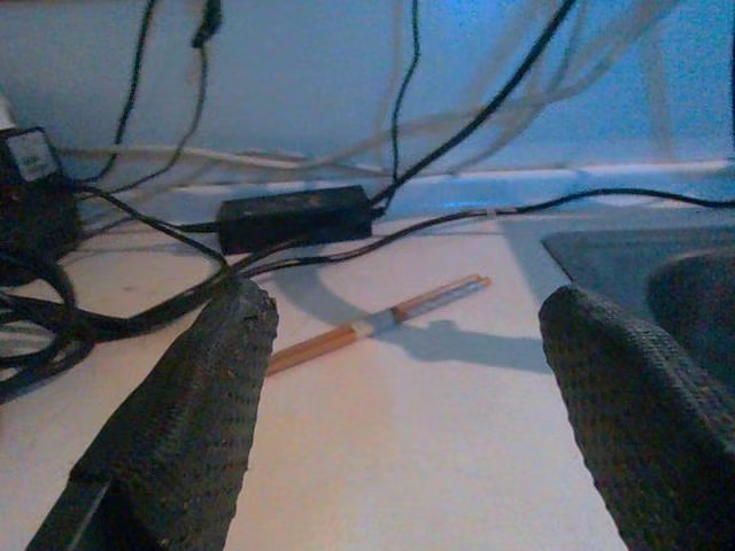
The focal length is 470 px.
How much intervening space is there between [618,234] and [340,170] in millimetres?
245

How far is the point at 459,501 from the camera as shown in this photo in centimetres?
19.1

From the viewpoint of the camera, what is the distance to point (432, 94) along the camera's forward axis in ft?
1.253

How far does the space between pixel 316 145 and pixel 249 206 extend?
0.261ft

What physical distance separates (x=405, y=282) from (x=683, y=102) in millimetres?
283

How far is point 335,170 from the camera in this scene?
42.3 centimetres

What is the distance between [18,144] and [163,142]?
10.5 centimetres

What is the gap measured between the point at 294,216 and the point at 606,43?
28.2 centimetres

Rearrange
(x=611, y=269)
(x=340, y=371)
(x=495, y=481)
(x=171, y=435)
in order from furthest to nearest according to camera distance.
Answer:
1. (x=611, y=269)
2. (x=340, y=371)
3. (x=495, y=481)
4. (x=171, y=435)

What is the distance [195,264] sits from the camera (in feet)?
1.257

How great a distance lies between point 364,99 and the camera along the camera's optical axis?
1.273ft

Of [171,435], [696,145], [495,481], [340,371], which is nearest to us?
[171,435]

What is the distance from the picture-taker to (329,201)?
40.0cm

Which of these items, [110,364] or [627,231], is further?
[627,231]

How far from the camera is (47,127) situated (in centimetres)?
41.0

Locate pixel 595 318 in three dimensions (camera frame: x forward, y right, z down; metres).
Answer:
(0.081, 0.039, 0.007)

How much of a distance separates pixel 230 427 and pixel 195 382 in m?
0.011

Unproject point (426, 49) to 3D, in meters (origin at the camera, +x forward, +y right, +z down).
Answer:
(0.364, 0.044, -0.179)

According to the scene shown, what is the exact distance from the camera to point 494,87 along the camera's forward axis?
0.379 meters

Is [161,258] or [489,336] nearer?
[489,336]

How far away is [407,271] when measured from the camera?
0.356 m

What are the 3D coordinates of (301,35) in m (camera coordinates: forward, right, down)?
(0.362, -0.053, -0.190)

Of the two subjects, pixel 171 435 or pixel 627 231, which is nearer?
pixel 171 435
